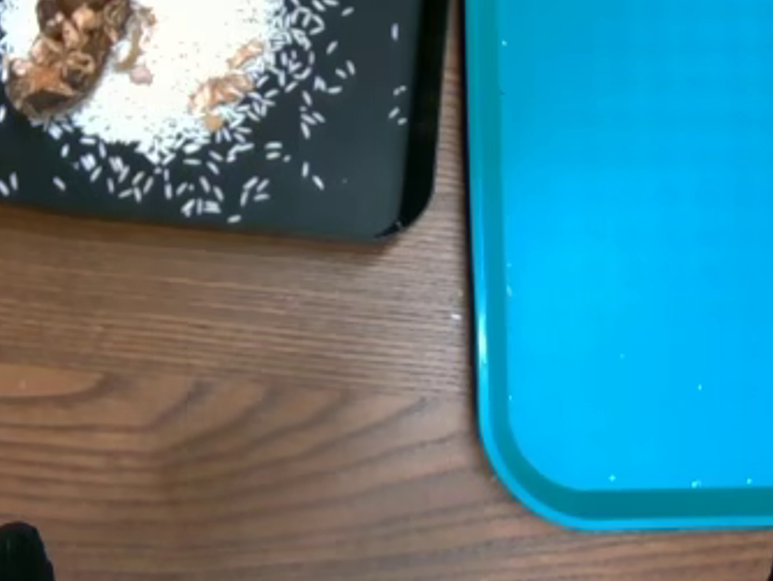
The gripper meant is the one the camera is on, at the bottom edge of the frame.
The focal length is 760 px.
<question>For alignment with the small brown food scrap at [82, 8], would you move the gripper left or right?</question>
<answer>left</answer>
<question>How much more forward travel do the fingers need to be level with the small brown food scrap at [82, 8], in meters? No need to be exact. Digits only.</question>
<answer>0.25</answer>
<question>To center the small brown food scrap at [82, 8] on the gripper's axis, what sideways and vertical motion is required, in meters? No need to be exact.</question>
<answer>left: 0.13, up: 0.05</answer>
